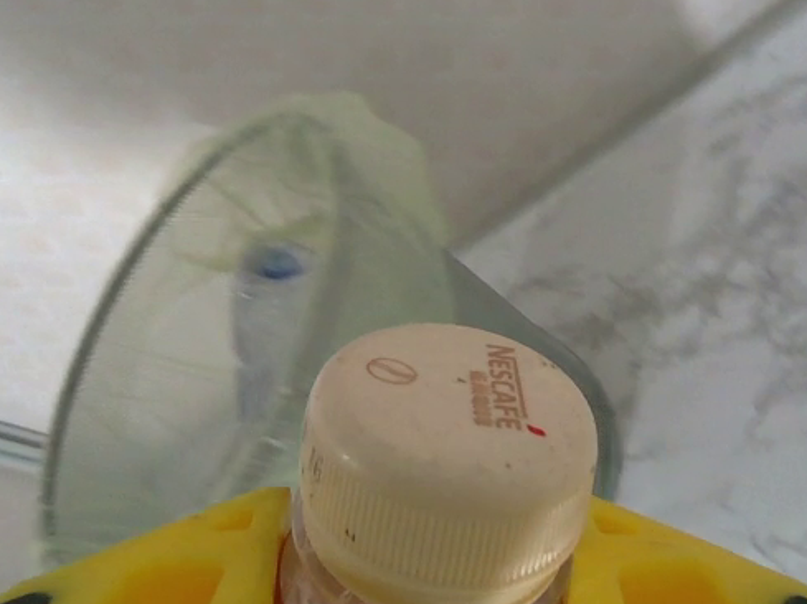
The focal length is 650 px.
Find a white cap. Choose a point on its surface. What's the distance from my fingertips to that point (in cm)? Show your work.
Where the fingertips would meet: at (419, 531), depth ≈ 9.3 cm
White cap: at (451, 439), depth ≈ 6.5 cm
Forward = object depth − fingertip depth = 6.5 − 9.3 = -2.8 cm
Right of the fingertips ≈ 0.3 cm
Down from the fingertips ≈ -2.0 cm
Straight-line distance = √(forward² + right² + down²) = √((-2.8)² + 0.3² + (-2.0)²) = 3.5 cm
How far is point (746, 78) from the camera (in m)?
0.501
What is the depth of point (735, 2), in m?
0.520
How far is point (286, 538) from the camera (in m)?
0.077
